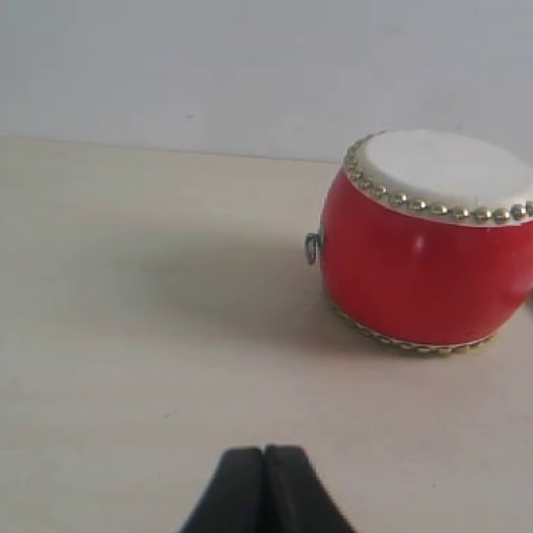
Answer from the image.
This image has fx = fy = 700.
Prompt: Could a parallel gripper set to 32 centimeters close around the drum?
A: No
B: Yes
Response: B

